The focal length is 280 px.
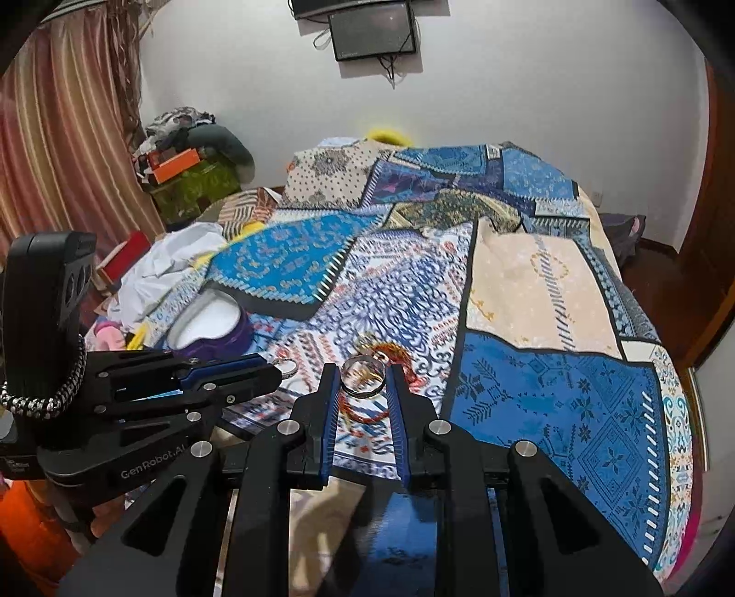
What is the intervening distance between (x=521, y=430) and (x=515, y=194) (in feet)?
1.963

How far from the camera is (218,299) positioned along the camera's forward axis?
330mm

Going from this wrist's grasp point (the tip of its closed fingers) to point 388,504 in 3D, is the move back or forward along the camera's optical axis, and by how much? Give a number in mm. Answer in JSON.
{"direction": "back", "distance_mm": 19}

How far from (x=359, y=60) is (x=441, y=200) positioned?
3.850 feet

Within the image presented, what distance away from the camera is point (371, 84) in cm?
112.0

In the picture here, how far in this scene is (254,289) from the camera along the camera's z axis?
362mm

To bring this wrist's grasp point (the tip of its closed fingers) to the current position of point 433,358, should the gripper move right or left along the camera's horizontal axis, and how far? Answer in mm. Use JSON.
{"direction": "right", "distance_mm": 53}

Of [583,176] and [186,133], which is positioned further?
[186,133]

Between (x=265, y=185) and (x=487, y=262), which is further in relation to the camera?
(x=265, y=185)

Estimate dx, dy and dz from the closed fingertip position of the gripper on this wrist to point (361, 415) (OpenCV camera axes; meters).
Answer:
(0.001, 0.034, 0.040)

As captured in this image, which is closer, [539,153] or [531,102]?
[531,102]

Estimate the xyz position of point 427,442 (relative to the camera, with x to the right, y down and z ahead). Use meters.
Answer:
(0.020, 0.040, 0.074)

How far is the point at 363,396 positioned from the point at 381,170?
0.612m

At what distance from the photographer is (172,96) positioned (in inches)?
50.36

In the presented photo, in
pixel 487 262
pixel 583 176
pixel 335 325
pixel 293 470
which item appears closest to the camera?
pixel 293 470

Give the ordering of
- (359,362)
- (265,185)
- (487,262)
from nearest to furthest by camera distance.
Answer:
(359,362)
(487,262)
(265,185)

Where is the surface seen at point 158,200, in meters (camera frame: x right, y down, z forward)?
(-1.268, -0.657, 1.388)

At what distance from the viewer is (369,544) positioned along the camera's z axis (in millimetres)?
94

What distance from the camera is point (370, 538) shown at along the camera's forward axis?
97mm

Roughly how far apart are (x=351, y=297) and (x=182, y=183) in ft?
5.170

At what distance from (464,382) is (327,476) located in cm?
12.8

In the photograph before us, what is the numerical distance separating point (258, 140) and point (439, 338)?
1784 mm

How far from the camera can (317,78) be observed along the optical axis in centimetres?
114.3

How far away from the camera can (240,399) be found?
14.3 centimetres

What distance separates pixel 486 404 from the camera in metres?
0.158

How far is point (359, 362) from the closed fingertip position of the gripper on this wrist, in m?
0.080

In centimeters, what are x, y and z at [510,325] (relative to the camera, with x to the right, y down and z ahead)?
(13.5, 2.0, 22.8)
